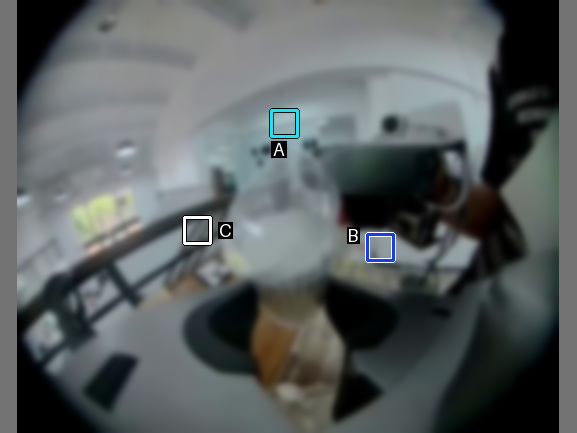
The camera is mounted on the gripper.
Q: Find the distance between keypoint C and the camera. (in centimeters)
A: About 184 cm
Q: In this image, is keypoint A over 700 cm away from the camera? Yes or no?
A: No
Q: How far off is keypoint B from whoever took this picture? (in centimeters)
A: About 134 cm
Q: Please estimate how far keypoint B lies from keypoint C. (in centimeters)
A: About 267 cm
